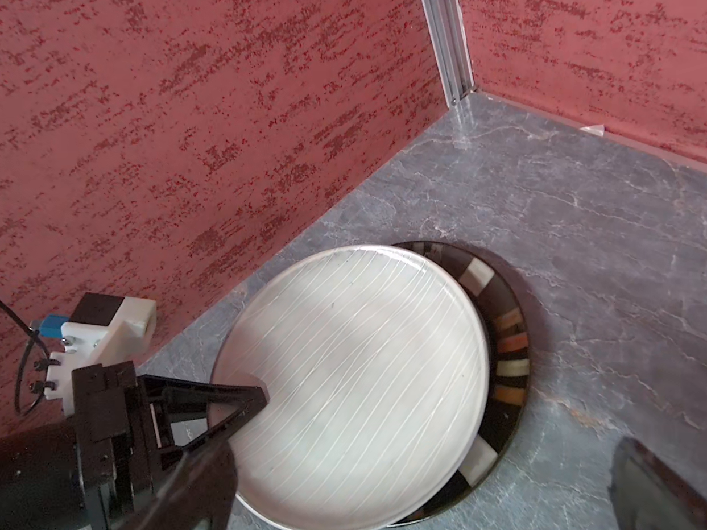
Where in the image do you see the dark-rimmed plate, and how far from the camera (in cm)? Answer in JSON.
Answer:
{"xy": [510, 328], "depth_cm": 29.1}

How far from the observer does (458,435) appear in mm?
255

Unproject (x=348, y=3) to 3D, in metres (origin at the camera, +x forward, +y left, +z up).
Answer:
(0.452, 0.003, 0.293)

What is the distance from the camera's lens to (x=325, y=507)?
0.881 ft

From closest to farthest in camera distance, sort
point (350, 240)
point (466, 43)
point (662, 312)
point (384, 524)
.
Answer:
point (384, 524)
point (662, 312)
point (350, 240)
point (466, 43)

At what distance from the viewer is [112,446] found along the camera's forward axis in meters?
0.221

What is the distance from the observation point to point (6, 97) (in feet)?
1.199

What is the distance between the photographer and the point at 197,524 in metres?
0.091

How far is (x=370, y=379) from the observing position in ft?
1.021

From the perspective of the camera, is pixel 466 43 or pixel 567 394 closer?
pixel 567 394

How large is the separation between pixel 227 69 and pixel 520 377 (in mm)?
406

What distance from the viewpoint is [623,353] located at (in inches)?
10.38

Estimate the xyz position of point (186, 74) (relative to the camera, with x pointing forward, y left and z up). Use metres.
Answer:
(0.415, 0.164, 0.182)

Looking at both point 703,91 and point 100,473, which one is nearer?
point 100,473

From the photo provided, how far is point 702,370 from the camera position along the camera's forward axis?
0.771ft

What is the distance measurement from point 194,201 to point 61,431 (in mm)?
286

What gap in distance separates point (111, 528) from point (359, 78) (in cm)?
47.3

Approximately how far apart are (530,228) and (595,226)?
0.196 feet
